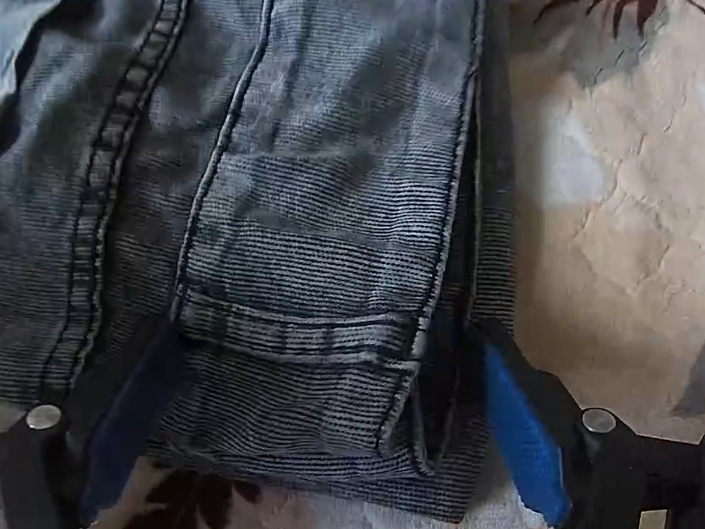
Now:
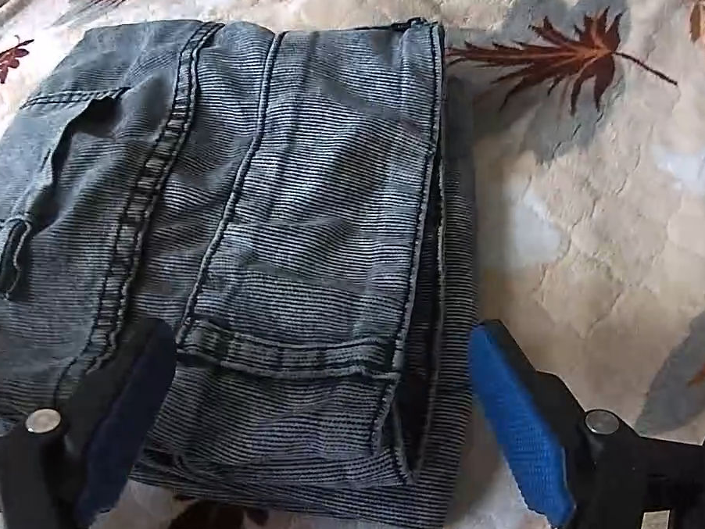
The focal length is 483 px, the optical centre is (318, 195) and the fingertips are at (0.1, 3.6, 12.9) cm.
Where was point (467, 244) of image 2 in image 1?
[505, 180]
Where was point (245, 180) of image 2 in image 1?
[245, 99]
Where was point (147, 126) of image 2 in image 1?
[130, 29]
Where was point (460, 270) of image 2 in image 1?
[497, 214]
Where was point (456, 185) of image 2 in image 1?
[492, 108]
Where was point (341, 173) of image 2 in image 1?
[362, 91]
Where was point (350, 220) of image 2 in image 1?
[372, 152]
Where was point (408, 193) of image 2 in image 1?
[443, 119]
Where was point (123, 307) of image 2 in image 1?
[100, 256]
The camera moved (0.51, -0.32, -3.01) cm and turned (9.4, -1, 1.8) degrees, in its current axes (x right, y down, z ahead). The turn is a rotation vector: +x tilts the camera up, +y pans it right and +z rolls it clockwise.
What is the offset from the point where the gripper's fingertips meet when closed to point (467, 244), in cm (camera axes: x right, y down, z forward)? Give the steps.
In image 1: (505, 180)
Lens distortion: small
With the camera's turn undone = (505, 180) rotated by (-9.4, 1, -1.8) degrees = (517, 254)
Shift in x = 517 - 467 = 50 px
Pixels from centre = 517 - 318 = 199 px
Depth = (focal length * move right - pixels from centre * move ahead) / shift = (483 * 0.51 - 199 * (-3.01)) / 50 = (246.33 - (-598.99)) / 50 = 845.32 / 50 = 16.9 cm
Right of the camera ≈ 5.4 cm
Down from the camera ≈ 1.8 cm
Offset = (right, down, depth) - fingertips = (5.4, 1.8, 16.9) - (0.1, 3.6, 12.9) = (5.3, -1.8, 4.0) cm
Would closing now pinch that exact spot? no
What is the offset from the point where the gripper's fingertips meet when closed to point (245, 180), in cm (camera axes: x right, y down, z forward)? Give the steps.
In image 1: (245, 99)
Lens distortion: too large to triangulate
Depth ≈ 17.2 cm
Right of the camera = (x - centre x) * depth / focal length = (245 - 318) * 17.2 / 483 = -2.6 cm
Down from the camera = (y - centre y) * depth / focal length = (180 - 195) * 17.2 / 483 = -0.5 cm
Offset = (right, down, depth) - fingertips = (-2.6, -0.5, 17.2) - (0.1, 3.6, 12.9) = (-2.7, -4.1, 4.3) cm
Would closing now pinch that exact spot? no
